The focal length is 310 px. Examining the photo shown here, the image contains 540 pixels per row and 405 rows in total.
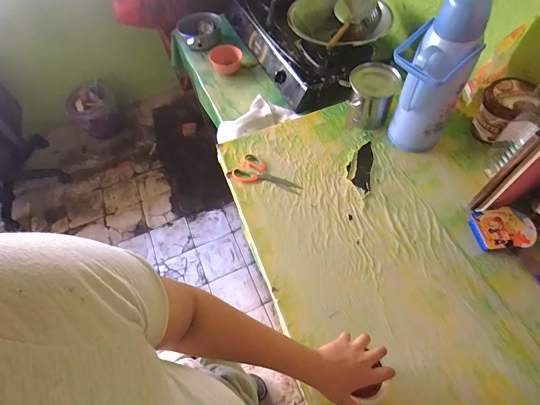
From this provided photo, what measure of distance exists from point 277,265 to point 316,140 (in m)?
0.409

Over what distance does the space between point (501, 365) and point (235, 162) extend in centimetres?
76.9

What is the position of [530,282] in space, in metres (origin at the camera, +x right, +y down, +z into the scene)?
(0.572, 0.175, 0.683)

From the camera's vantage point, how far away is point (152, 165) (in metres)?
1.985

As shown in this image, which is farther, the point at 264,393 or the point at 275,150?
the point at 264,393

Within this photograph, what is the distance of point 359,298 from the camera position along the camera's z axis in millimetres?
692

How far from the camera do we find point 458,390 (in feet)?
1.999

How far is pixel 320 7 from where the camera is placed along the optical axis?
43.13 inches

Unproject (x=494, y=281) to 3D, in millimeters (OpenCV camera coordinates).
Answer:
(501, 176, 694)

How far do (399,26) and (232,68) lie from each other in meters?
0.658

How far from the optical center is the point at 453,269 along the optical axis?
716mm

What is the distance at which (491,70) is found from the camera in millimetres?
786

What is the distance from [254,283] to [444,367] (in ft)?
3.159

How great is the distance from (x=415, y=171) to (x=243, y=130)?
0.546m

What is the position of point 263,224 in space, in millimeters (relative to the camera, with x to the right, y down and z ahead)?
(-17, 57, 810)

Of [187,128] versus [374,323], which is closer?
[374,323]

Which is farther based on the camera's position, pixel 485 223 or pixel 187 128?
pixel 187 128

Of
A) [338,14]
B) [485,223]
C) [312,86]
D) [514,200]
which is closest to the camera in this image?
[485,223]

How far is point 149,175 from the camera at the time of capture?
1.971 meters

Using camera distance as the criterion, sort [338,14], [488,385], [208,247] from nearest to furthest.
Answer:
[488,385]
[338,14]
[208,247]

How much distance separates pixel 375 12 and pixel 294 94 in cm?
37.6

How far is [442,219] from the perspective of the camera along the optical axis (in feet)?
2.560

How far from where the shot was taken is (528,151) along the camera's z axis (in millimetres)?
576
